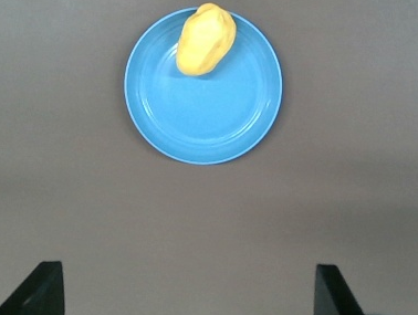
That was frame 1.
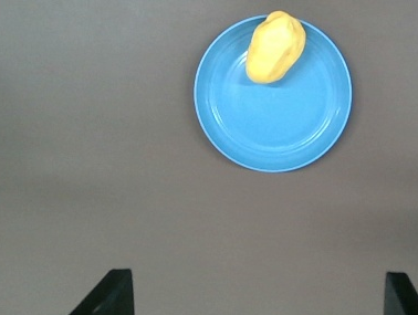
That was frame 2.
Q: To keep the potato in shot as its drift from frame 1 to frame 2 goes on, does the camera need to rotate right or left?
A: right
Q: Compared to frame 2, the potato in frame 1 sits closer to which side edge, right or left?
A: left
